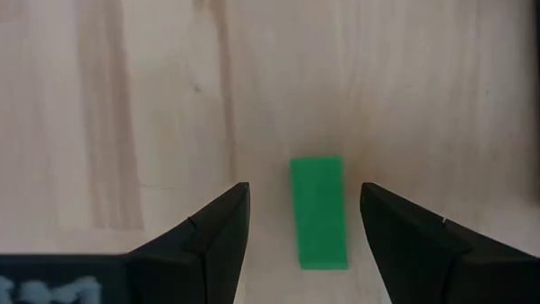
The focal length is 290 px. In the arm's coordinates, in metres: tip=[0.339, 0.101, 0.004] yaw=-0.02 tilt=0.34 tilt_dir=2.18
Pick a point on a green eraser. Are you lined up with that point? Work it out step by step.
Green eraser: at (317, 170)
Spot straight below the gripper: (306, 189)
Error right in the picture ≈ 0.004 m
Error up in the picture ≈ 0.008 m
Picture right, in the arm's axes = (cos(yaw), sin(yaw)) = (cos(-0.02), sin(-0.02)) = (1.000, -0.020)
Picture up, in the arm's axes = (-sin(yaw), cos(yaw)) = (0.020, 1.000)
Move = error right * picture right + error up * picture up = 0.004 * (1.000, -0.020) + 0.008 * (0.020, 1.000) = (0.004, 0.008) m
New position = tip + move = (0.339, 0.101) + (0.004, 0.008) = (0.343, 0.109) m
Length of the move = sqrt(0.004^2 + 0.008^2) = 0.009 m
Lined up (within 0.02 m)? 0.009 < 0.02, so yes
